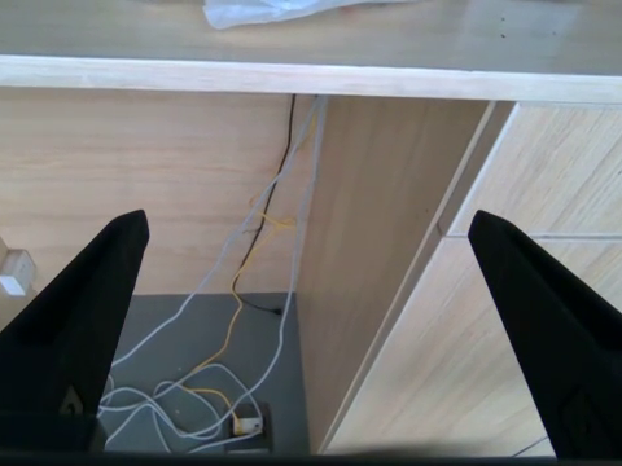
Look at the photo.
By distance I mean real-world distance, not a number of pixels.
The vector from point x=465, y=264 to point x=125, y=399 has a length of 0.923 meters.
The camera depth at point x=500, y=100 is 0.279 meters.
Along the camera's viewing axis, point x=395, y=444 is 0.810 meters out.
